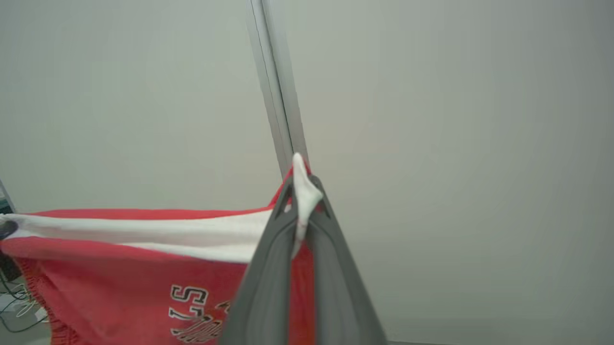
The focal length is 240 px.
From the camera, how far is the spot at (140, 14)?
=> Approx. 48.7 centimetres
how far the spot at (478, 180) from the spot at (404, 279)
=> Approx. 28.9 centimetres
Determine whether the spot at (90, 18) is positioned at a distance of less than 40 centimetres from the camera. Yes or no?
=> No
